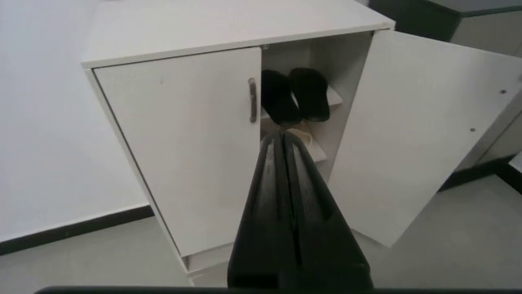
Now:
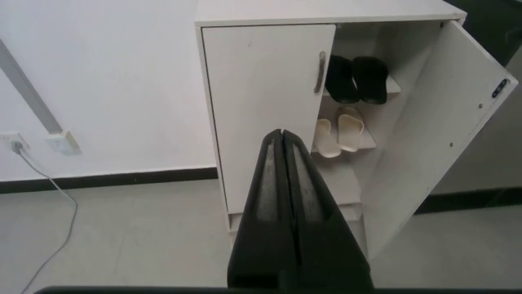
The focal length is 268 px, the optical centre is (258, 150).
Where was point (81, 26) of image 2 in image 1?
out of view
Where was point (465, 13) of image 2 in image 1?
[394, 22]
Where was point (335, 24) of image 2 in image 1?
[260, 47]
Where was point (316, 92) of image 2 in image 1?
[253, 121]
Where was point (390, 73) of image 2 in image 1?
[329, 83]
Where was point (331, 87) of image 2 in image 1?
[270, 107]
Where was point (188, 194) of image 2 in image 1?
[136, 236]
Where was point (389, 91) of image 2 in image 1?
[331, 103]
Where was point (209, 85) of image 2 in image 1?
[119, 133]
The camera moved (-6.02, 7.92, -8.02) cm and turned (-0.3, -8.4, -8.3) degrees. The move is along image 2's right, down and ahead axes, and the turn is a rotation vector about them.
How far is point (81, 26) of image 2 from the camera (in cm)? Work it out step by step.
In image 1: out of view, so can't triangulate
Depth ≈ 78.1 cm
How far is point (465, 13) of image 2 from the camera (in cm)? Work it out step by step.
In image 1: (394, 22)
Lens distortion: small
With the camera's turn undone = (394, 22) rotated by (0.3, 8.4, 8.3) degrees = (468, 34)
Shift in y = 34 - 13 = 21 px
Pixels from centre = 34 - 150 = -116 px
Depth = (focal length · move down - pixels from centre · move ahead) / shift = (268 · 7.92 - (-116) · (-8.02)) / 21 = (2122.56 - 930.32) / 21 = 1192.24 / 21 = 56.8 cm
